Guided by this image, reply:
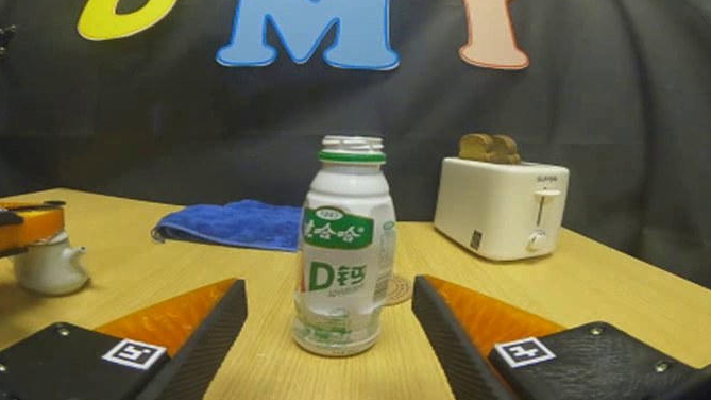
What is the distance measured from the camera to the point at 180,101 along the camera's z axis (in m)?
0.53

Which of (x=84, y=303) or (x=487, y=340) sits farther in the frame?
(x=84, y=303)

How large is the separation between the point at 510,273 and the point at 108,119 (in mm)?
823

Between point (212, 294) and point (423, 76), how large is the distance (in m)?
0.56

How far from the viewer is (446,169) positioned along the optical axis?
0.55 metres

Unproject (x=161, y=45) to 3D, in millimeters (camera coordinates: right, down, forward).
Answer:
(-381, -352, 483)

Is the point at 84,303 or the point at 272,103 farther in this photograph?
the point at 272,103

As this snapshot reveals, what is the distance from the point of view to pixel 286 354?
210 millimetres

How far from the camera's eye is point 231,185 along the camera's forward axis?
1.944ft

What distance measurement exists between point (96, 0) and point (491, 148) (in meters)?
0.95

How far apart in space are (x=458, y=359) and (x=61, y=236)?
0.33m

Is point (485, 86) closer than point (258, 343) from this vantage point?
No

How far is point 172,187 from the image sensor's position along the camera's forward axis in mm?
589

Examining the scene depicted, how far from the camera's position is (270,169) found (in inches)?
23.05

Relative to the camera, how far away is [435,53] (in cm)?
53.6

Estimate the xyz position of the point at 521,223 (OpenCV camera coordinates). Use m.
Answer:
(0.234, 0.042, 0.401)

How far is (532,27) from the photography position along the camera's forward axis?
51.4 cm
